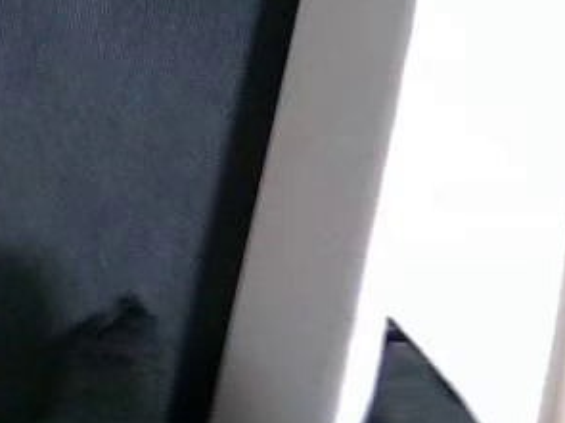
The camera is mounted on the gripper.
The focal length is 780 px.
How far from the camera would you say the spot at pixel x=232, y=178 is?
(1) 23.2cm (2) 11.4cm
(2) 11.4cm

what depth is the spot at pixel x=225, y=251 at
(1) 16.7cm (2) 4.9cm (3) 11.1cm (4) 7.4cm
(3) 11.1cm

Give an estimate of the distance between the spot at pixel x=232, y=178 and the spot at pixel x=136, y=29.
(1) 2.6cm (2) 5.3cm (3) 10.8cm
(1) 2.6cm

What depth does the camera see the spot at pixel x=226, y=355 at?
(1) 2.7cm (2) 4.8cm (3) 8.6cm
(3) 8.6cm

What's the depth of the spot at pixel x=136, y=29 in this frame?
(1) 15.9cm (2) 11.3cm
(2) 11.3cm

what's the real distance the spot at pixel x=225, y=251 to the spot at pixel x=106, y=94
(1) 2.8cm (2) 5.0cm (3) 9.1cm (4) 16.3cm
(1) 2.8cm

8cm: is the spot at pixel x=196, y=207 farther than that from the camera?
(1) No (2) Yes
(2) Yes

